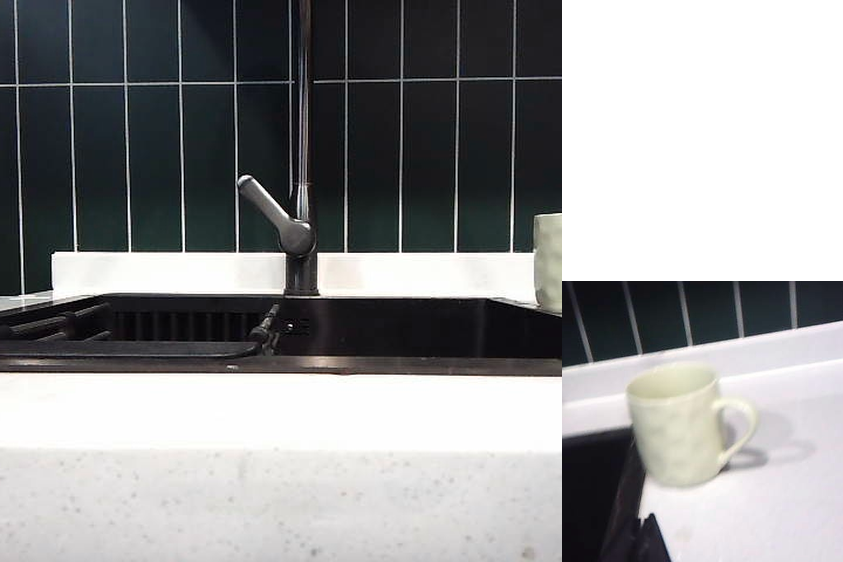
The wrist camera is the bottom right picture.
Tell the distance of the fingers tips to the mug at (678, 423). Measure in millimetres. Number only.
220
